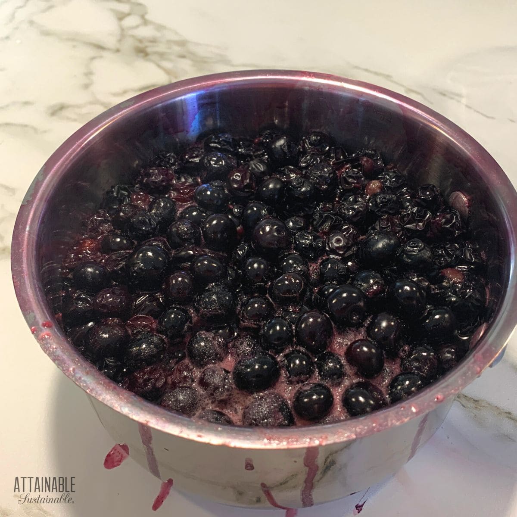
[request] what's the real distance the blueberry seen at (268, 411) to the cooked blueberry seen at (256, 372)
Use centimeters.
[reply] Roughly 1.4 cm in a straight line.
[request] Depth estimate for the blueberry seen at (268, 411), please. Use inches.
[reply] About 9.4 in from the camera.
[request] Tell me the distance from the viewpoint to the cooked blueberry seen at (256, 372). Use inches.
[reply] About 9.7 in from the camera.
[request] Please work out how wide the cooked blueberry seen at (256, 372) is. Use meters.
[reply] Around 0.016 m across.
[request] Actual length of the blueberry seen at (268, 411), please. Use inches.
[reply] 0.6 in, roughly.
